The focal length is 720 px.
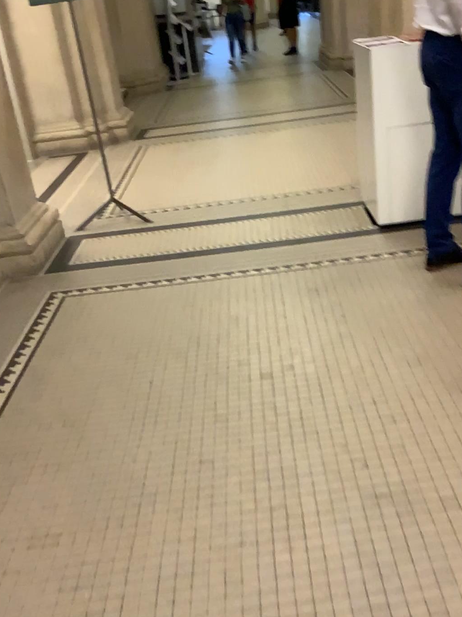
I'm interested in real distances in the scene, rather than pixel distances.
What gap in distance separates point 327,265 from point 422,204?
25.9 inches

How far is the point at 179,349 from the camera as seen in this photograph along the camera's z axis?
10.3 feet

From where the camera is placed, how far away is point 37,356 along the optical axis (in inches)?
127

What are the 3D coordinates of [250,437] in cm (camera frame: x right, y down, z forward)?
(7, 44, 245)

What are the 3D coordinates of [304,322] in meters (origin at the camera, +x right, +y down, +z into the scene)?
(0.33, 0.06, 3.22)

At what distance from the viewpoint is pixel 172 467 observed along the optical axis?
2.34 m

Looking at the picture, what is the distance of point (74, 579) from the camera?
1938 millimetres

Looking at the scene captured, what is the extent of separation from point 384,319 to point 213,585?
1610mm

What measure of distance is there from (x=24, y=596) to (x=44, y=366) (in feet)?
4.43

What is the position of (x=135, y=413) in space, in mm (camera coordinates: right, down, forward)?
(-352, 389, 2681)

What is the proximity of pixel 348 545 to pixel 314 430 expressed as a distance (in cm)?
56

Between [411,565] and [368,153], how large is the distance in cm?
281

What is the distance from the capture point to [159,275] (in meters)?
3.98

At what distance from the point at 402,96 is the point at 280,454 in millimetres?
2345

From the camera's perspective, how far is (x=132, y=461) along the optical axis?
2.41 meters

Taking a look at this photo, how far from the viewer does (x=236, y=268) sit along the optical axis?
3946 mm

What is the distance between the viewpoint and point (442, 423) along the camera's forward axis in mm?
2361

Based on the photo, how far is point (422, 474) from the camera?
7.01ft
